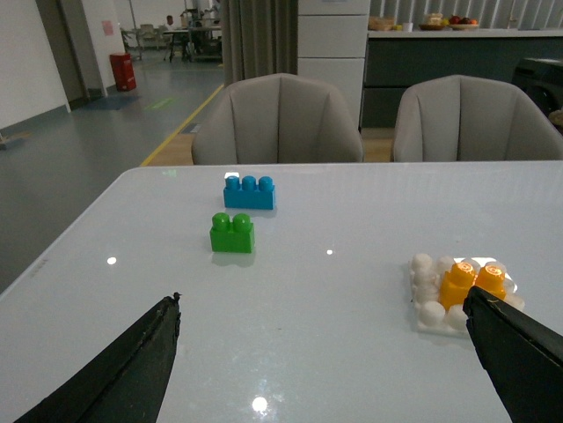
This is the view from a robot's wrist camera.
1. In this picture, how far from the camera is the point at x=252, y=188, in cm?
65.9
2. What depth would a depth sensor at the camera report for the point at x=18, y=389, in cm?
36.5
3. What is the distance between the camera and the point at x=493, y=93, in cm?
102.8
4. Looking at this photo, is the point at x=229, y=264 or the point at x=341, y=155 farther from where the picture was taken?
point at x=341, y=155
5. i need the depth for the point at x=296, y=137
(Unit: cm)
106.4
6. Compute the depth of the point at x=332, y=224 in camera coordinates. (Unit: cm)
63.5
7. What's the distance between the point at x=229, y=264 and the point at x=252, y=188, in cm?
17.8
